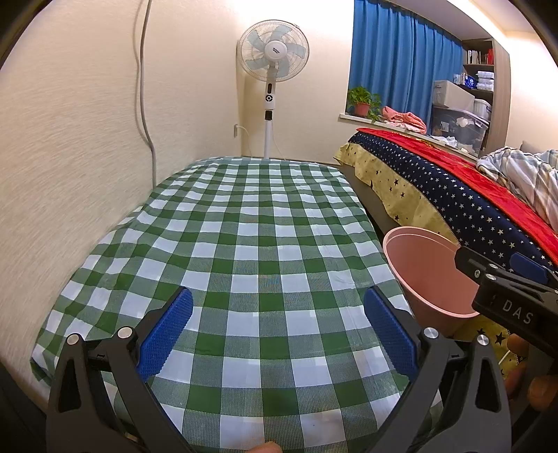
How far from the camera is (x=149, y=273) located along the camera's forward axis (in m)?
0.23

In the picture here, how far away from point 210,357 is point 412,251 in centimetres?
45.6

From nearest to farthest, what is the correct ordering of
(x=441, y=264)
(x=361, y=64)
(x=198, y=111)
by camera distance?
(x=441, y=264), (x=198, y=111), (x=361, y=64)

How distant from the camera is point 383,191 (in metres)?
0.76

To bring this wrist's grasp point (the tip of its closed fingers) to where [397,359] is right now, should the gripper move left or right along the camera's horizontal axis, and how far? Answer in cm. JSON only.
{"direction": "right", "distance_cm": 4.9}

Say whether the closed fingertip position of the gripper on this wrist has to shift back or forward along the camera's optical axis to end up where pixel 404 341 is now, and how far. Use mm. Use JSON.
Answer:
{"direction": "back", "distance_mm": 66}

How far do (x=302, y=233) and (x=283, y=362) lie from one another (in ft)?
0.71

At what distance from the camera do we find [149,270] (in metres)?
0.23

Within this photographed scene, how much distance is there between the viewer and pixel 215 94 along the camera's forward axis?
2.551 ft

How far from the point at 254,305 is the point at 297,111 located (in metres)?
1.58

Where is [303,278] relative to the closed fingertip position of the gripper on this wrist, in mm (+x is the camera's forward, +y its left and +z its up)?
(135, -31, -29)

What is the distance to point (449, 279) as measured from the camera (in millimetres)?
370

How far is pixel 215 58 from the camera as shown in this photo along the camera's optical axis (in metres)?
0.67

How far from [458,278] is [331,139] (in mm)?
1492

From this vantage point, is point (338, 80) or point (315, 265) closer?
point (315, 265)

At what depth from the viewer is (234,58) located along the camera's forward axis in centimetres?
94.6

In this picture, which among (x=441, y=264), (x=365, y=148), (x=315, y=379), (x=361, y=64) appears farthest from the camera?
(x=361, y=64)

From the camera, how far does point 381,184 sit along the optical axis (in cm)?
78.0

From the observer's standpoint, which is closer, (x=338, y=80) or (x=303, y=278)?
(x=303, y=278)

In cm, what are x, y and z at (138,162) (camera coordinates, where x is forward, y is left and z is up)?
(36.7, 29.5, 13.8)

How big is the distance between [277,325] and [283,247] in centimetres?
13.3

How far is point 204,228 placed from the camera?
1.104 ft

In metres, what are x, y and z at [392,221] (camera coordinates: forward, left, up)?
(0.684, -0.399, 0.024)

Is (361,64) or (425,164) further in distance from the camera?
(361,64)

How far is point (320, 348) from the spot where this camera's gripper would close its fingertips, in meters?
0.10

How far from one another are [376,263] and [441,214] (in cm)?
32.2

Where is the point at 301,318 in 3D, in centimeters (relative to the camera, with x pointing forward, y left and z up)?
(21.4, -2.4, -9.7)
